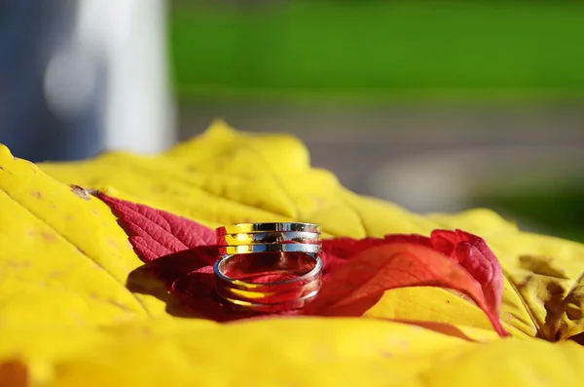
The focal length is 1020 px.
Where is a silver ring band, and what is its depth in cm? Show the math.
Pixel: (268, 228)
Edge pixels: (215, 229), (319, 226)
Size in pixels = √((319 − 215)² + (229 − 226)²) = 104 px
Actual size ≈ 2.1 cm
Distance = focal length × actual size ÷ size in pixels = 1020 × 2.1 ÷ 104 = 20.6 cm
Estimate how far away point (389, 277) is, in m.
0.184
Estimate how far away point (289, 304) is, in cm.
18.8
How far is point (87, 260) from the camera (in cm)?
18.6
